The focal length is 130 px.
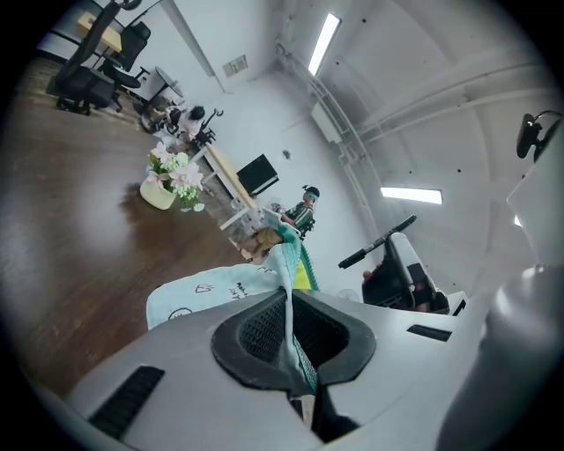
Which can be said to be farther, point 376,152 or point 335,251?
point 335,251

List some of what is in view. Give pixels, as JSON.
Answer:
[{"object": "pouch", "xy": [216, 290]}]

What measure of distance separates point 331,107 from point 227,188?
3034 millimetres

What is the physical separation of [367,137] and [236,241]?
3.61 metres

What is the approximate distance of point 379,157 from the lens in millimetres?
2617

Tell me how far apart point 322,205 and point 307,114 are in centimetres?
248.7

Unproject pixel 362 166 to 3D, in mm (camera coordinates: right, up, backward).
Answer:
(1996, 1525, -3069)

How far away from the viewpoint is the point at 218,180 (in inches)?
119.88

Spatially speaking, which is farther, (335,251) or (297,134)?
(335,251)

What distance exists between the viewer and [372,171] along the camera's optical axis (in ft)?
9.36

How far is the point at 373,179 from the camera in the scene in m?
3.01

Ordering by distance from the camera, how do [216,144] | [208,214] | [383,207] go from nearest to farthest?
1. [208,214]
2. [216,144]
3. [383,207]

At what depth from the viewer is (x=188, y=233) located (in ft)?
1.44

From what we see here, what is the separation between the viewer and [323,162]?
3.23 m

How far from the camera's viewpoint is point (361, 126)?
2.27 m

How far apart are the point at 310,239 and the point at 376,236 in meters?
1.93

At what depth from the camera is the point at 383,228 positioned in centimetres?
359.7

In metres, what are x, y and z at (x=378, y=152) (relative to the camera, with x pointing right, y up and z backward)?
(2.158, 1.696, -2.546)
